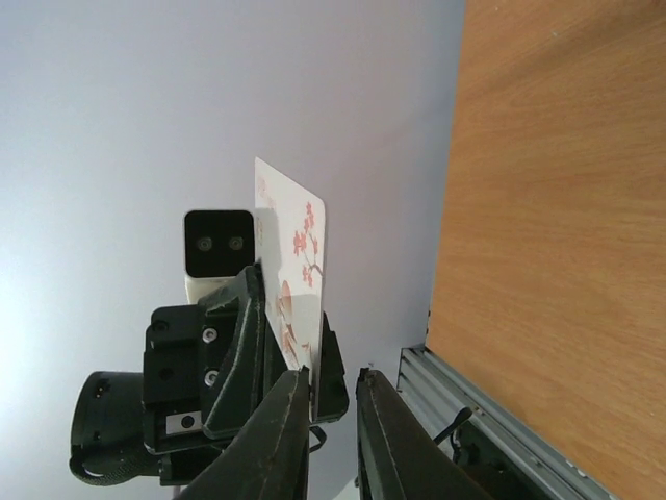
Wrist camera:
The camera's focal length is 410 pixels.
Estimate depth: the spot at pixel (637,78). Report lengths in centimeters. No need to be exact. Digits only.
31
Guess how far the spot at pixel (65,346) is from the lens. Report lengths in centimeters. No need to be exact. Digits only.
59
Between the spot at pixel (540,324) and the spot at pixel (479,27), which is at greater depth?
spot at pixel (479,27)
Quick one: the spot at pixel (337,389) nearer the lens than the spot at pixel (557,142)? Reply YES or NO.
YES
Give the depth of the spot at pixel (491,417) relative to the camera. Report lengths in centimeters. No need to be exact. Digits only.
47
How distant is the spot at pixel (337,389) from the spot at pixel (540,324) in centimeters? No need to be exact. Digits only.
28
